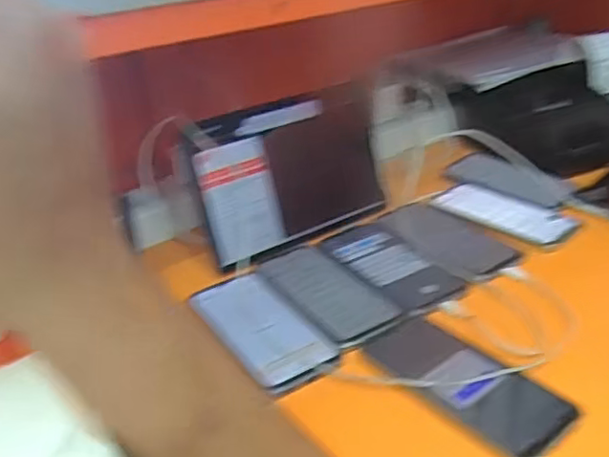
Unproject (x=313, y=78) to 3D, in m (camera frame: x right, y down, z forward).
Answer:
(0.014, -0.250, 1.038)

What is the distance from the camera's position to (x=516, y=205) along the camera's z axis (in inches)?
30.01

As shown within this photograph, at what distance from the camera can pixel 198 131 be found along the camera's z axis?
0.633 m

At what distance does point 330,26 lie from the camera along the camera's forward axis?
103.0 centimetres

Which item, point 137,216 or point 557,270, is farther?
point 137,216

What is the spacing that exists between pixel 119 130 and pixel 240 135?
175 millimetres

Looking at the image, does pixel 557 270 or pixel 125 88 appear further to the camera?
pixel 125 88

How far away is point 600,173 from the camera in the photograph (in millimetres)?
842

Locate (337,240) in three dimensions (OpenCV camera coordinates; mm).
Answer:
(37, 14, 717)

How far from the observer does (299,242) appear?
0.719 m

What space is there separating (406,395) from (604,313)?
0.692 feet

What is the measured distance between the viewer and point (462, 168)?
0.828 meters

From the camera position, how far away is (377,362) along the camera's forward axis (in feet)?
1.734

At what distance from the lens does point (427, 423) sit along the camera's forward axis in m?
0.471

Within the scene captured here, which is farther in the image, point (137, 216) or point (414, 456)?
point (137, 216)

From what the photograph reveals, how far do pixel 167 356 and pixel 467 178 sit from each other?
2.271 feet

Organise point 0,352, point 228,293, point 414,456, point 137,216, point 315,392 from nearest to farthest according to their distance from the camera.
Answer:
point 0,352
point 414,456
point 315,392
point 228,293
point 137,216

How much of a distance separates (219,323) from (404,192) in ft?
1.013

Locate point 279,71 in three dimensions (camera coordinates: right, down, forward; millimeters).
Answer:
(-39, -248, 981)

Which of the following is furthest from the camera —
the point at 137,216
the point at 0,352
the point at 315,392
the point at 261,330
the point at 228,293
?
the point at 137,216

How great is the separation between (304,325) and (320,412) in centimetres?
10.6

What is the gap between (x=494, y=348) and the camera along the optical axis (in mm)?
532

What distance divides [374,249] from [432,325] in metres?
0.148
